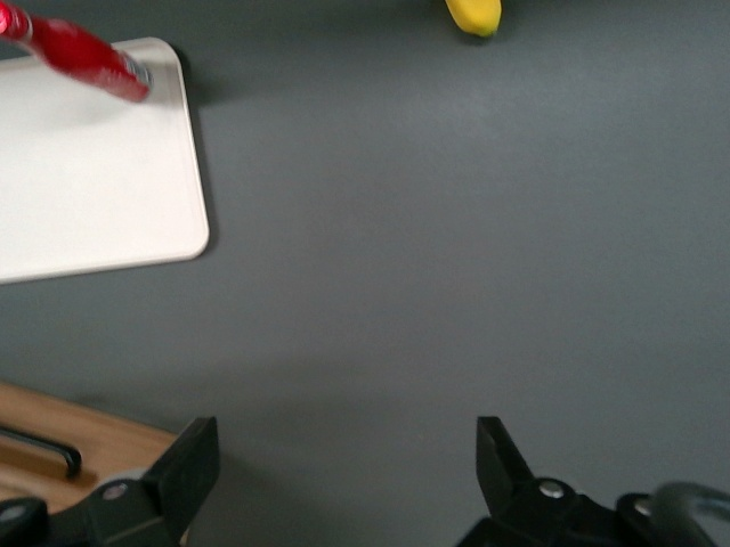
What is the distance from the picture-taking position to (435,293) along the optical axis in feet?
1.867

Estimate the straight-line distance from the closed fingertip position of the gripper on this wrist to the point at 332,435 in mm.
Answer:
483

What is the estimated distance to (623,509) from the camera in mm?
87

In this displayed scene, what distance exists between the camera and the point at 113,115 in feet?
1.799

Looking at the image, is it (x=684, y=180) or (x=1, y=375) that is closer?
(x=684, y=180)

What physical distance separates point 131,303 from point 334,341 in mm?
278

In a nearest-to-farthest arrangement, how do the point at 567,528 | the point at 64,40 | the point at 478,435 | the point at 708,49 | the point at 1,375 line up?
1. the point at 567,528
2. the point at 478,435
3. the point at 64,40
4. the point at 708,49
5. the point at 1,375

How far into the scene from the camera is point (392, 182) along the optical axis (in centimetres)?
55.0

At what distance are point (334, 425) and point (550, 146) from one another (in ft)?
1.505

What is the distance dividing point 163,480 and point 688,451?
709mm

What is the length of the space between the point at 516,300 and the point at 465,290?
66mm

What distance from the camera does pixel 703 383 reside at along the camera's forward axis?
22.65 inches

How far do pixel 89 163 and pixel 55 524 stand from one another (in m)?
0.580

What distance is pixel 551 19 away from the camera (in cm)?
51.5

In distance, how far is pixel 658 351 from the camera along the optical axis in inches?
22.47

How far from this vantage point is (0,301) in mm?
591

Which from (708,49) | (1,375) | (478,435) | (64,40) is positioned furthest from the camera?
(1,375)

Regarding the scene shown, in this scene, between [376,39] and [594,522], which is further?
[376,39]

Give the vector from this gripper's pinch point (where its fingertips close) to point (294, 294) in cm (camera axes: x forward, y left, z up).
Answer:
(42.1, 8.9, 2.7)

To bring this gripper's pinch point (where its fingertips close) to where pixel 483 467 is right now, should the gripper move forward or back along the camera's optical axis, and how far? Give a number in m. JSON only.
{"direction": "back", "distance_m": 0.029}

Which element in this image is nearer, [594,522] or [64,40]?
[594,522]

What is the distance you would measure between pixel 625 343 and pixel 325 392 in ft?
1.316

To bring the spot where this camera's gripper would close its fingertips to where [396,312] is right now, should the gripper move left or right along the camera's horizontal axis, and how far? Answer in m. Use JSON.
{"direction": "right", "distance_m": 0.044}

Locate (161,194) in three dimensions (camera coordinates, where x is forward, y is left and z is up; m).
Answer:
(0.561, 0.268, 0.103)

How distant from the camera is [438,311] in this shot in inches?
22.55

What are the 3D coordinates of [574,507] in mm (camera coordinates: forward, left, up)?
(88, -41, -47)

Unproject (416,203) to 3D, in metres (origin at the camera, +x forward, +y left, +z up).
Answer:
(0.552, -0.059, 0.089)
